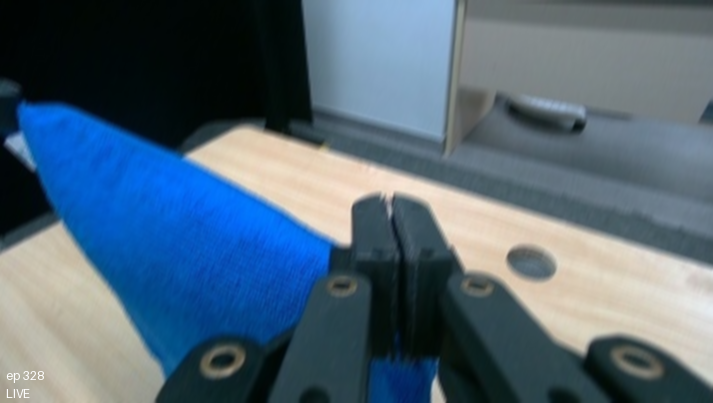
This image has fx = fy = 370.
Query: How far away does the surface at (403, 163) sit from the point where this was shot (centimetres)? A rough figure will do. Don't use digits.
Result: One hundred sixty-four centimetres.
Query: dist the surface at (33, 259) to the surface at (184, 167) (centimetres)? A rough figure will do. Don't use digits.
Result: Forty-four centimetres.
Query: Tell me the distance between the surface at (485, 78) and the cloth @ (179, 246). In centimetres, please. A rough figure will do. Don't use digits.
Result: One hundred fifty-one centimetres.
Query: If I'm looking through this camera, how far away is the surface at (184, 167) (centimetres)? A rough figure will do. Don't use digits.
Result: Fifteen centimetres.
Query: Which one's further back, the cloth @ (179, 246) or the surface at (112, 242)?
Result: The surface at (112, 242).
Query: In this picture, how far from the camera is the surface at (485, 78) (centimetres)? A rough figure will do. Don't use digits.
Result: One hundred forty-four centimetres.
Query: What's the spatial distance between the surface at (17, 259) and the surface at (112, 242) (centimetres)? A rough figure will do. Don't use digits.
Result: Forty-five centimetres.
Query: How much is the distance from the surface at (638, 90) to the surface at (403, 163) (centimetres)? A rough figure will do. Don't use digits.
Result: Eighty-five centimetres.
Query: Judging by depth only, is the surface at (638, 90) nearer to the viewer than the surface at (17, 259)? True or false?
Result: False.
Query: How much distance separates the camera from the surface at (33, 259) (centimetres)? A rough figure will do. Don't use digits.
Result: Forty-five centimetres.
